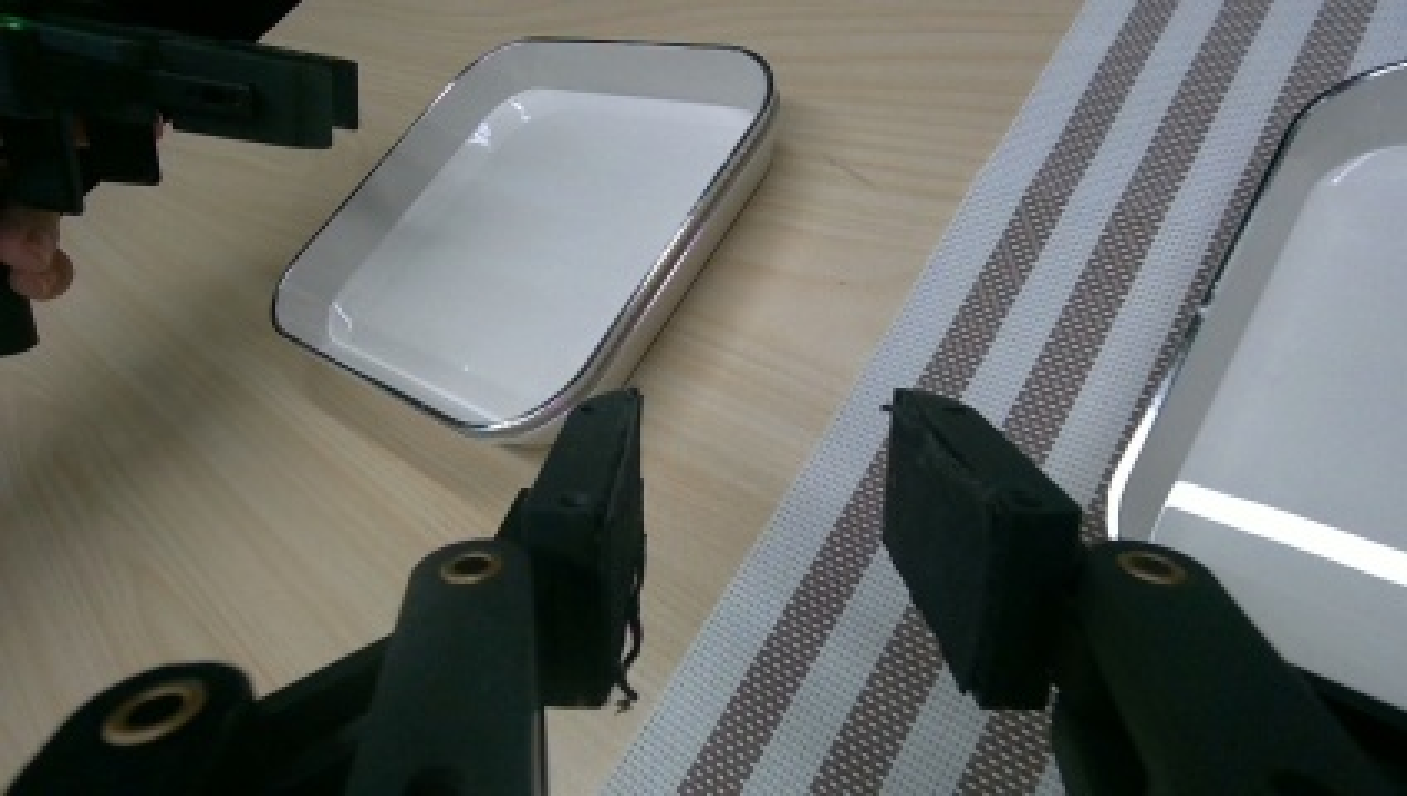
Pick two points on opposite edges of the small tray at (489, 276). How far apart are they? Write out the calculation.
True span ~ 15.0 cm
Opposite edges: (406, 399), (645, 44)
Span in pixels = sqrt((645 - 406)**2 + (399 - 44)**2) = 428 px
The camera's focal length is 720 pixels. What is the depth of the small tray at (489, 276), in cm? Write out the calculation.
Depth = focal length * true span / span in pixels = 720 * 15.0 / 428 = 25.2 cm
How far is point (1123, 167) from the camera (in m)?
0.19
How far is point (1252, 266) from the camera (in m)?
0.15
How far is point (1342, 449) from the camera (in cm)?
13.9
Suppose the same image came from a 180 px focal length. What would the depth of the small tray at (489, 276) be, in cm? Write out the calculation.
Depth = focal length * true span / span in pixels = 180 * 15.0 / 428 = 6.3 cm
